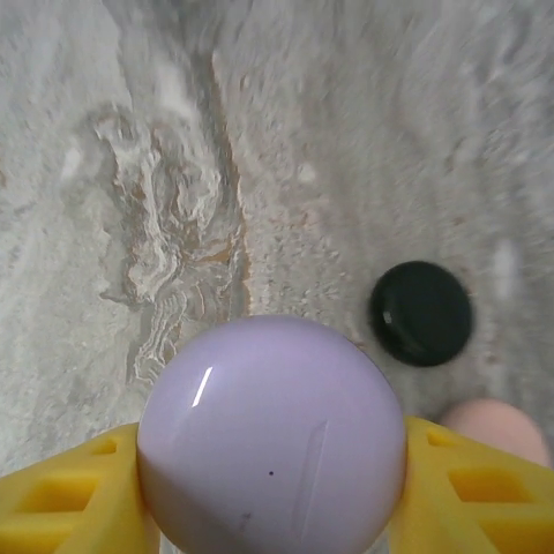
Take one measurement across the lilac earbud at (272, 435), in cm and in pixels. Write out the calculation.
Physical size ≈ 4.7 cm
Edges: (139, 435), (404, 435)
Apparent size = 404 − 139 = 265 px
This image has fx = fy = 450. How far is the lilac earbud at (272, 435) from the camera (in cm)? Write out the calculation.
Distance from the camera = focal length × physical size ÷ apparent size = 450 × 4.7 ÷ 265 = 8.0 cm
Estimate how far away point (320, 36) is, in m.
0.26
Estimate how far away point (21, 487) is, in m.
0.07
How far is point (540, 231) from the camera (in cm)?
24.4
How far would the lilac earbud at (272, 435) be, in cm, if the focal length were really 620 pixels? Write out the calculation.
Distance from the camera = focal length × physical size ÷ apparent size = 620 × 4.7 ÷ 265 = 11.0 cm
